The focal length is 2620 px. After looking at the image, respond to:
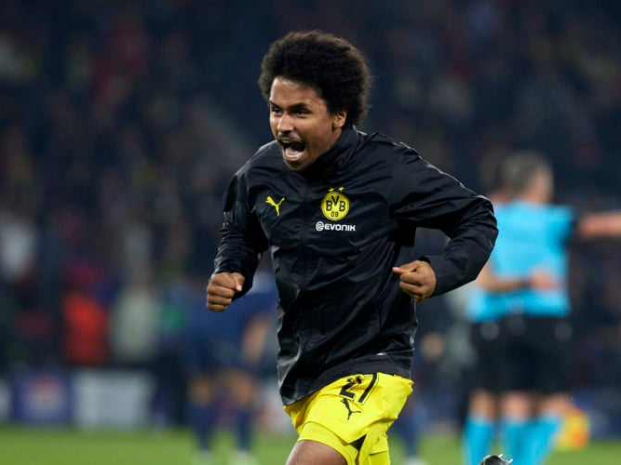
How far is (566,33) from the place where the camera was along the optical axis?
4132cm

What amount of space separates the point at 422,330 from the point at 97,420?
7.63m

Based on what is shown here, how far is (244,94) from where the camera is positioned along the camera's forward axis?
130ft

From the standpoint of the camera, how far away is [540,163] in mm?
18067

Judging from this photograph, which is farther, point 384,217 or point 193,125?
point 193,125

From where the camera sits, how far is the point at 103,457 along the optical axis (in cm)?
2431

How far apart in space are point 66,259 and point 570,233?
15.6 meters

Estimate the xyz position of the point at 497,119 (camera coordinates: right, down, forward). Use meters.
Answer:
(2.82, -1.70, 39.51)

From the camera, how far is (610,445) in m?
29.5

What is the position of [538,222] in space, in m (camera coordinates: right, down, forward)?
(1.54, -0.07, 17.69)

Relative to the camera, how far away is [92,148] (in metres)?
35.5

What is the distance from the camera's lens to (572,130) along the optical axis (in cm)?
3898

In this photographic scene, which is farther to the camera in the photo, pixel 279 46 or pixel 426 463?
pixel 426 463

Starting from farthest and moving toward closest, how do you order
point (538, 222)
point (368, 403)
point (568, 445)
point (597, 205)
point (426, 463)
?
point (597, 205), point (568, 445), point (426, 463), point (538, 222), point (368, 403)

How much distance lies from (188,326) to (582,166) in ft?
45.0

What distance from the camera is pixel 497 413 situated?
17.9 metres

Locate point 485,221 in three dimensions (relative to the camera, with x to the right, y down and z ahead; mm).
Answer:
(666, -41, 9971)

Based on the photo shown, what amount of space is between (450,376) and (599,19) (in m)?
12.9

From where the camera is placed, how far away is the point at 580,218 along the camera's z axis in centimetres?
1761

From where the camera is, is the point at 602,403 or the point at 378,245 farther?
the point at 602,403

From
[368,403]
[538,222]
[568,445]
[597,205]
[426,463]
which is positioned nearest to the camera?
[368,403]

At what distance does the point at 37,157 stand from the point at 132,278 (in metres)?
3.38

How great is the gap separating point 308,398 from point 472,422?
8.05 m
